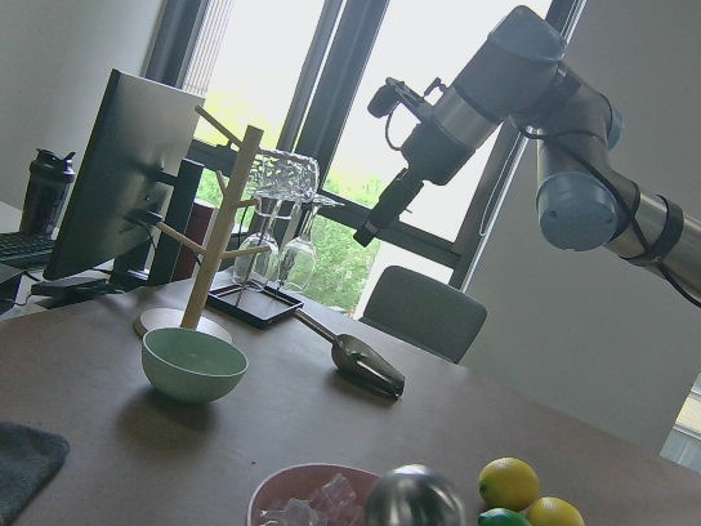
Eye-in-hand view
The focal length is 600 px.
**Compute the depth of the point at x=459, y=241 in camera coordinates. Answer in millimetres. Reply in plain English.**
2713 millimeters from the camera.

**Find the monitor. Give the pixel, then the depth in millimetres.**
x=120, y=170, 961 millimeters

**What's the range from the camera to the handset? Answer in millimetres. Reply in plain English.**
I'd need a view that shows the handset, and this one doesn't.

